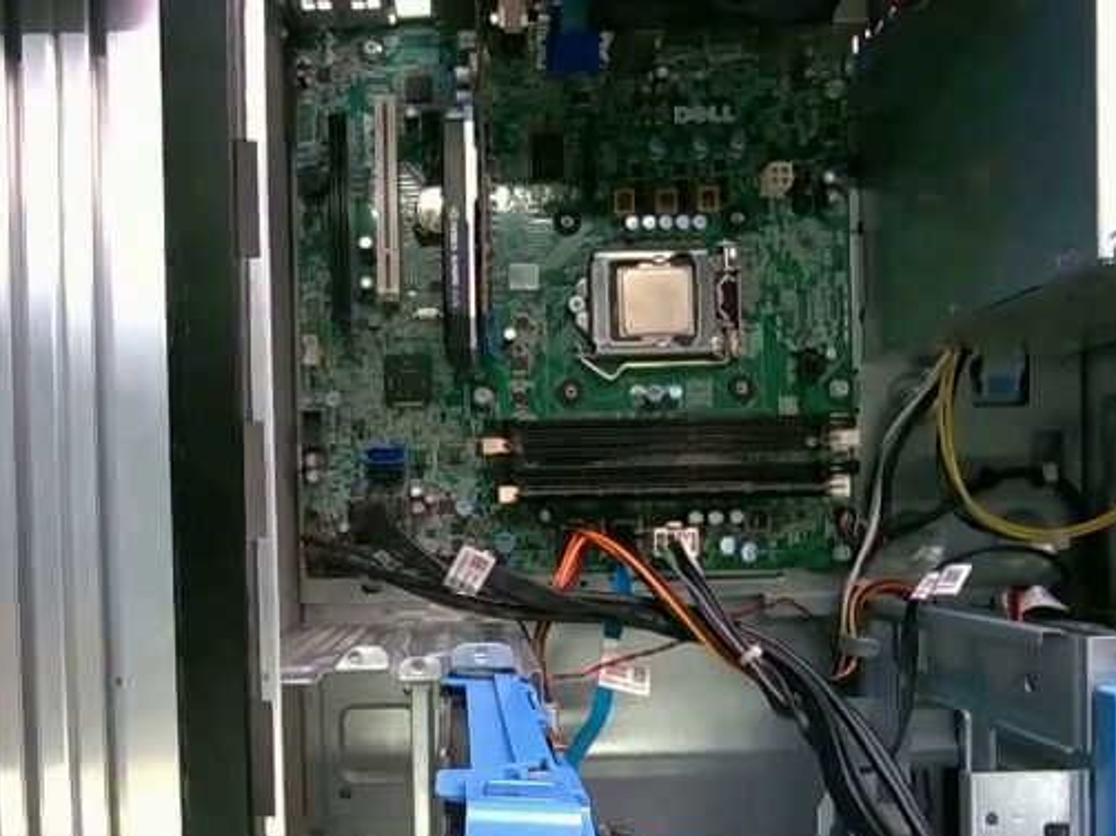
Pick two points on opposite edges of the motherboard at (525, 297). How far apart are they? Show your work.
True span ≈ 24.2 cm
Opposite edges: (298, 297), (850, 297)
Span in the image = 850 - 298 = 552 px
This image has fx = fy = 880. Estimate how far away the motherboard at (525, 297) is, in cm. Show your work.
Distance = focal length · true span / span in the image = 880 · 24.2 / 552 = 38.6 cm
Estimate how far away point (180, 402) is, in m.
0.231
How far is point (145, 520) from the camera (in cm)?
40.9
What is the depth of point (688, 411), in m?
0.384
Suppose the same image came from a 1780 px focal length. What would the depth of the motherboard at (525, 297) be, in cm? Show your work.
Distance = focal length · true span / span in the image = 1780 · 24.2 / 552 = 78.0 cm
